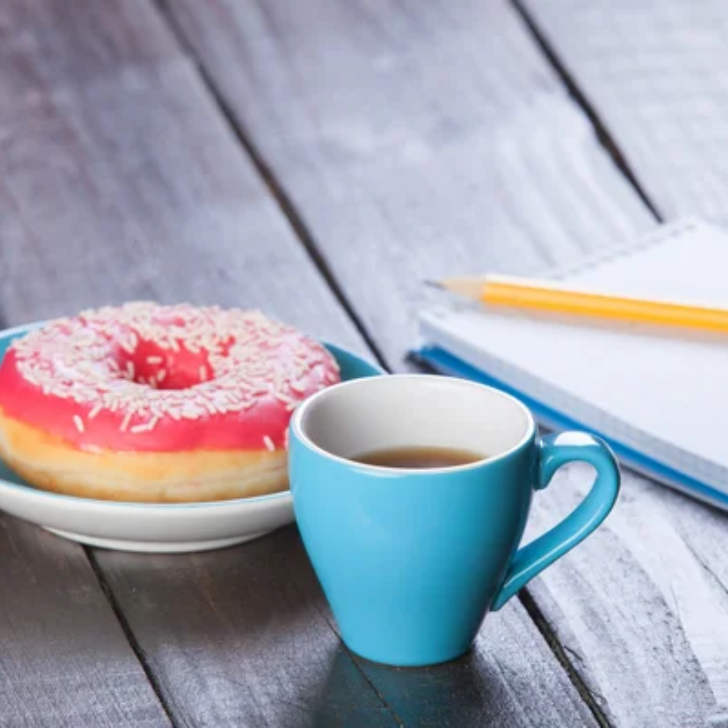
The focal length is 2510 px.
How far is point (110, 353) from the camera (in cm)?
69.3
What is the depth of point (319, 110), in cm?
93.8
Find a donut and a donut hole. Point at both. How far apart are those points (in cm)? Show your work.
Donut: at (153, 401), depth ~ 66.1 cm
Donut hole: at (164, 366), depth ~ 70.2 cm
Difference in the image plane ~ 0.9 cm
Depth difference = 70.2 - 66.1 = 4.1 cm
Distance = sqrt(difference in the image plane**2 + depth difference**2) = sqrt(0.9**2 + 4.1**2) = 4.2 cm
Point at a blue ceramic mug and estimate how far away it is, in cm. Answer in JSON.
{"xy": [428, 517], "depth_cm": 59.0}
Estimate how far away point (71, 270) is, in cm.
82.3
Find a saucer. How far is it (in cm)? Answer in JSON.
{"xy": [70, 514], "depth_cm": 64.2}
